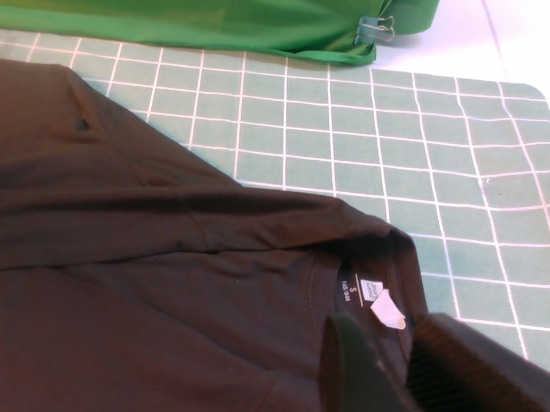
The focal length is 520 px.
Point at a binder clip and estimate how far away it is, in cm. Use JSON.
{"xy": [375, 29], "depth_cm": 58.5}
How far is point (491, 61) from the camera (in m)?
0.62
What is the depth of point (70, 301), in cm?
42.0
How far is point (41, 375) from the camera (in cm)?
38.7
